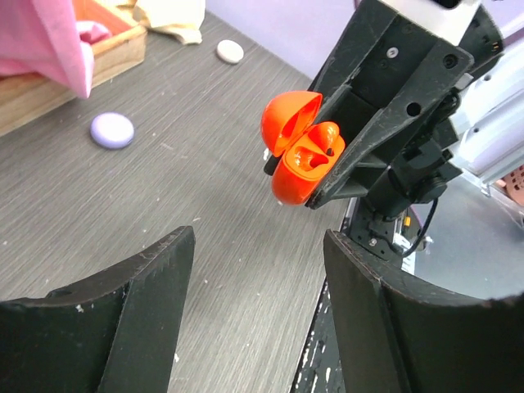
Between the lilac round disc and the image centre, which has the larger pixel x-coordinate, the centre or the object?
the centre

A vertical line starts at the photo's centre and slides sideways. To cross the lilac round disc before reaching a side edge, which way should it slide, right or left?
left

